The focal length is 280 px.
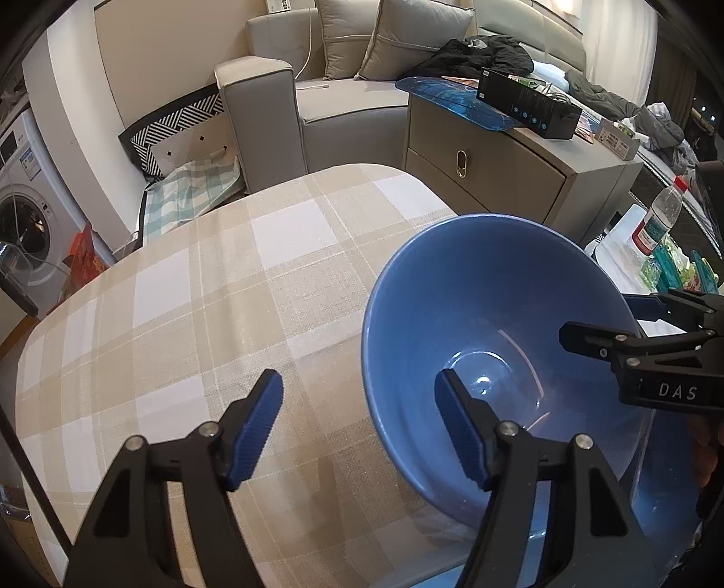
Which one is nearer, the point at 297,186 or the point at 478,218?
the point at 478,218

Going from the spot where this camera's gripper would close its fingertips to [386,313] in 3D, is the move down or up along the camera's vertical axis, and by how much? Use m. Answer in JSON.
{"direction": "up", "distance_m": 0.029}

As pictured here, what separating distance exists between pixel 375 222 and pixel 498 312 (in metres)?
0.148

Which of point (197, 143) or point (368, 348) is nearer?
point (368, 348)

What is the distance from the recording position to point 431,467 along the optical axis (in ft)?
0.330

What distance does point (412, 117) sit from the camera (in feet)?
1.787

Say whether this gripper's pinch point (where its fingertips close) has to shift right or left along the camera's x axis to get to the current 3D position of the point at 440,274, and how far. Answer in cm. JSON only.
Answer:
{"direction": "right", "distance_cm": 4.7}

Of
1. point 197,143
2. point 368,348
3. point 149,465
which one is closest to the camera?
point 149,465

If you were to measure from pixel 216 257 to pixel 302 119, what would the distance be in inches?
24.05

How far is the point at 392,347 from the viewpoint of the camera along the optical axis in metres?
0.127

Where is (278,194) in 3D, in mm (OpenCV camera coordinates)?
(-94, -123, 296)

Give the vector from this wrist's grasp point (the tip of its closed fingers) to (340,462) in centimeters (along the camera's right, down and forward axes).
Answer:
(-1.2, 6.8, 2.4)

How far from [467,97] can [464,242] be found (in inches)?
18.28

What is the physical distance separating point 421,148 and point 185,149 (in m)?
1.211

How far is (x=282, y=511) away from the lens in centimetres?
13.5

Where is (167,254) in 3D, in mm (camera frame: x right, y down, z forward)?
(-215, -51, 253)

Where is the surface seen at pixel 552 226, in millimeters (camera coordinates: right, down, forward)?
(323, -124, 372)

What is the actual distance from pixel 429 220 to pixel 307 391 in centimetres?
19.9

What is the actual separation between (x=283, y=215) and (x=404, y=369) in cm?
21.1

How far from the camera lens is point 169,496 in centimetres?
13.0

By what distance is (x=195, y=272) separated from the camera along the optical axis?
238 mm

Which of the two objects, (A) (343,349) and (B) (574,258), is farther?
(A) (343,349)

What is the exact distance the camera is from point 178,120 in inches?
35.91

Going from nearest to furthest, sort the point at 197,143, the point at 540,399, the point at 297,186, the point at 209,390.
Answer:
the point at 540,399 < the point at 209,390 < the point at 297,186 < the point at 197,143

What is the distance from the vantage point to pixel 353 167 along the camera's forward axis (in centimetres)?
32.2

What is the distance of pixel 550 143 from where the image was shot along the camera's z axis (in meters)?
0.318

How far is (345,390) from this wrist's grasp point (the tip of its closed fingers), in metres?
0.057
